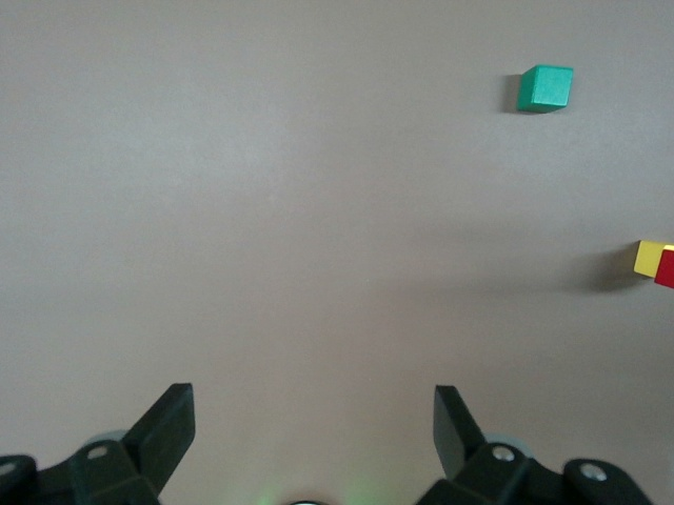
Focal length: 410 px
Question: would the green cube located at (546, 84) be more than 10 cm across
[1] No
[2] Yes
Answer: 1

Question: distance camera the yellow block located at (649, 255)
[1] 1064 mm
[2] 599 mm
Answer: 2

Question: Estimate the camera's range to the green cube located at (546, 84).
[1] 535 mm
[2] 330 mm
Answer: 1

